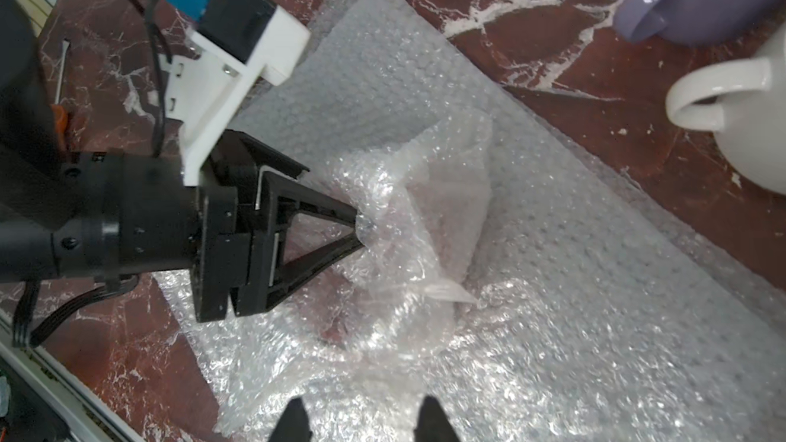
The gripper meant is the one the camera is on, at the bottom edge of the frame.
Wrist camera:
side shift to align with the flat bubble wrap sheet located at 602,332:
15cm to the right
forward distance from fingertips along the gripper's axis to the flat bubble wrap sheet located at 602,332:
12cm
